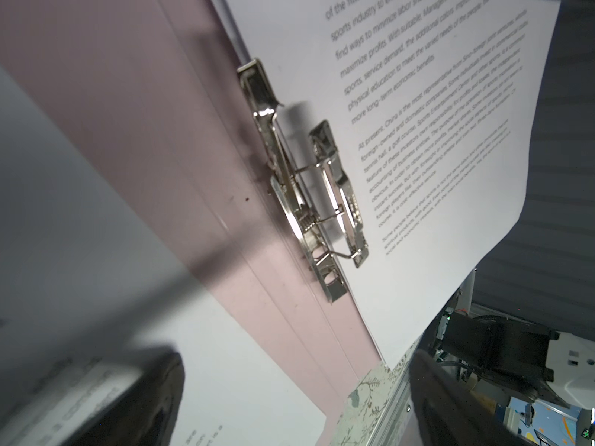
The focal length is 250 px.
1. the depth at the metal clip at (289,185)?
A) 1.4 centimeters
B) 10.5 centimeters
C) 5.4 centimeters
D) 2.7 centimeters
B
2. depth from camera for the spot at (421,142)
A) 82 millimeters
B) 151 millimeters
B
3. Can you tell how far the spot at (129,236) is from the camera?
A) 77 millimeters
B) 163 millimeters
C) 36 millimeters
A
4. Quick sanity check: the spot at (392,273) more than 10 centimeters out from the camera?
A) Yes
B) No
A
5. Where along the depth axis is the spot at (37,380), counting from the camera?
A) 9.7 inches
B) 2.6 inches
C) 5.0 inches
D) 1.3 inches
B
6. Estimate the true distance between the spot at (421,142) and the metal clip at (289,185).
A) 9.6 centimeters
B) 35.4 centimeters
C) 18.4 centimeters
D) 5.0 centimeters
A
